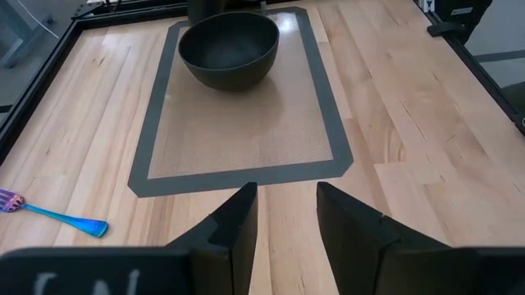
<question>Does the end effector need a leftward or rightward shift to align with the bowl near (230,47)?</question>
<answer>left</answer>
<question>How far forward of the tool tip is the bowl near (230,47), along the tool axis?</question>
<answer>38.9 centimeters</answer>
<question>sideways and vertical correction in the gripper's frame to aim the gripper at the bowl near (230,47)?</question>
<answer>7.1 centimeters to the left, then 6.5 centimeters up</answer>
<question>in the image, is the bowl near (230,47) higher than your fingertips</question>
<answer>yes</answer>
